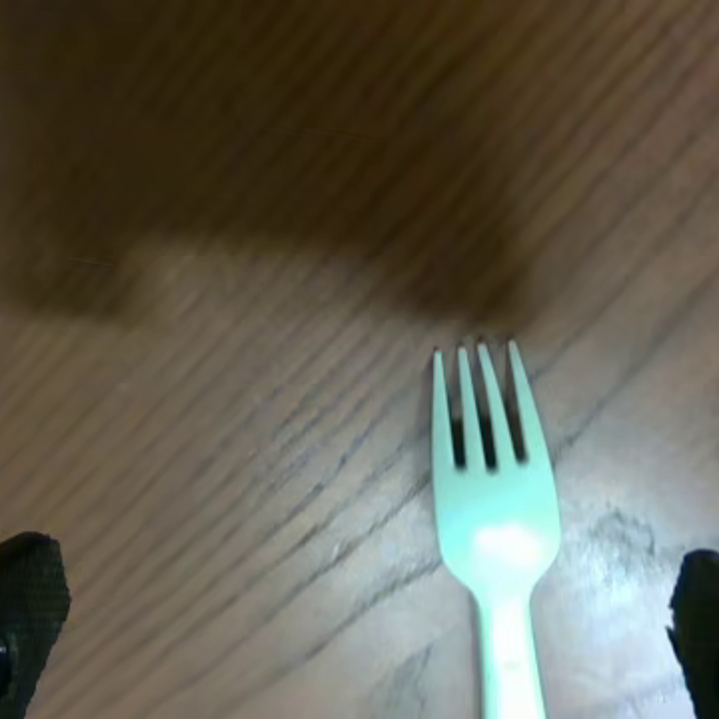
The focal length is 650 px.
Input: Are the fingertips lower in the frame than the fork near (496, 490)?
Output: yes
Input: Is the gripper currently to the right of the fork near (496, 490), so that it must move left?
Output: no
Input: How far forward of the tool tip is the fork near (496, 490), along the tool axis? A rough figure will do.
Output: about 0.04 meters
